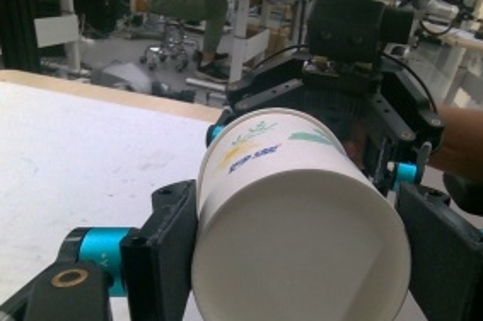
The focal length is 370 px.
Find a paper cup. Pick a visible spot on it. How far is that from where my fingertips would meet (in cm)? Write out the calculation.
Where the fingertips would meet: at (297, 225), depth ≈ 11.2 cm
Paper cup: at (301, 260), depth ≈ 8.6 cm
Forward = object depth - fingertip depth = 8.6 - 11.2 = -2.6 cm
Right of the fingertips ≈ -0.2 cm
Down from the fingertips ≈ 0.7 cm
Total distance = √(forward² + right² + down²) = √((-2.6)² + (-0.2)² + 0.7²) = 2.7 cm
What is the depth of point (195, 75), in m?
2.928
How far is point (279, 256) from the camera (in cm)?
8.6
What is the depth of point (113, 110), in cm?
51.4
